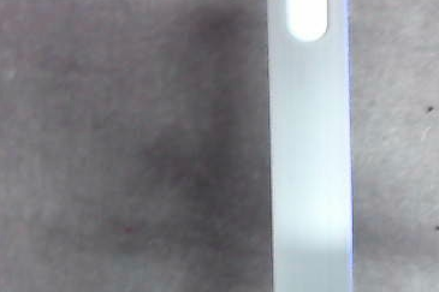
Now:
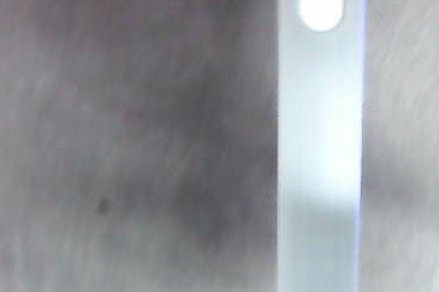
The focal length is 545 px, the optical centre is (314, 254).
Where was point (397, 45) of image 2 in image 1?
[370, 140]
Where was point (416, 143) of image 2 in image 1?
[398, 225]
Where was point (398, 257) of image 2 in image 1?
out of view
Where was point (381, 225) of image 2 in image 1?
out of view
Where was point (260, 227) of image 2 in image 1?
out of view
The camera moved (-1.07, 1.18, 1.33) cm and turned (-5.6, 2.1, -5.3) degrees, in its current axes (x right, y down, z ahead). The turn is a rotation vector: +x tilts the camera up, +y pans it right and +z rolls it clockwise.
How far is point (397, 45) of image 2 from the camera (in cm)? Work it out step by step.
Same point in image 1: (370, 140)
Lens distortion: small
Corrected for the turn = (370, 140) rotated by (5.6, -2.1, 5.3) degrees = (364, 89)
Parallax in y = 89 − 45 = 44 px
Pixels from centre = 89 − 254 = -165 px
Depth = (focal length × move down − pixels from centre × move ahead) ÷ parallax = (545 × 1.18 − (-165) × 1.33) ÷ 44 = (643.1 − (-219.45)) ÷ 44 = 862.55 ÷ 44 = 19.6 cm
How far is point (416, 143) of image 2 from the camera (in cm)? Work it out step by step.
Same point in image 1: (398, 225)
Lens distortion: small
Corrected for the turn = (398, 225) rotated by (5.6, -2.1, 5.3) degrees = (383, 179)
Parallax in y = 179 − 143 = 36 px
Pixels from centre = 179 − 254 = -75 px
Depth = (focal length × move down − pixels from centre × move ahead) ÷ parallax = (545 × 1.18 − (-75) × 1.33) ÷ 36 = (643.1 − (-99.75)) ÷ 36 = 742.85 ÷ 36 = 20.6 cm
